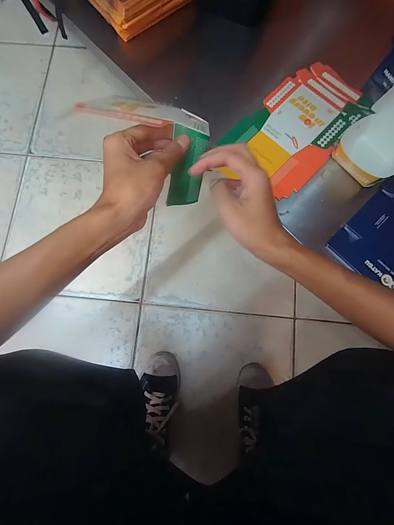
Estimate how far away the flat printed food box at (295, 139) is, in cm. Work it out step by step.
Opposite edges: (271, 183), (361, 93)
Actual span ≈ 27.3 cm
Span in pixels = √((361 - 271)² + (183 - 93)²) = 127 px
Focal length ≈ 230 px
Distance from the camera = focal length · actual span / span in pixels = 230 · 27.3 / 127 = 49.4 cm
